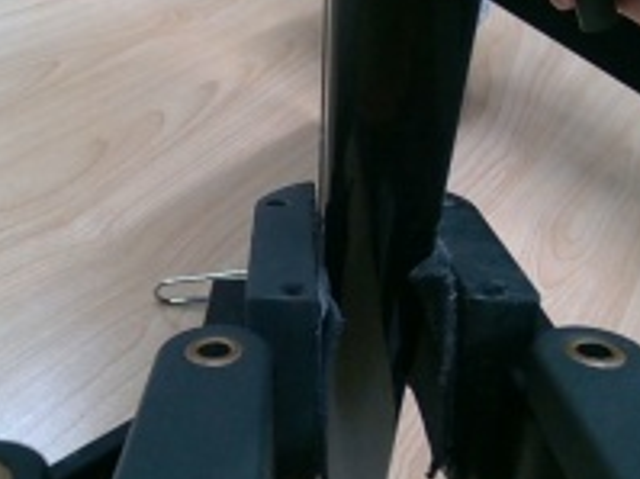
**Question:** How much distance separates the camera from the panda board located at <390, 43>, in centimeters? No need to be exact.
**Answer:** 7

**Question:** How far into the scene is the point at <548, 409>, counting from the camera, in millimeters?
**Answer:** 71

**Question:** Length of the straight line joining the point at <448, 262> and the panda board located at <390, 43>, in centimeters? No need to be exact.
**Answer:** 3

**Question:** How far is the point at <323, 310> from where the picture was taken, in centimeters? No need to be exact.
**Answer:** 8

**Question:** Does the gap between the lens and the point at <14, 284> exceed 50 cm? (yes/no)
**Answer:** No.

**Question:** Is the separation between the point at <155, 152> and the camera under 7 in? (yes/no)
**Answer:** No.

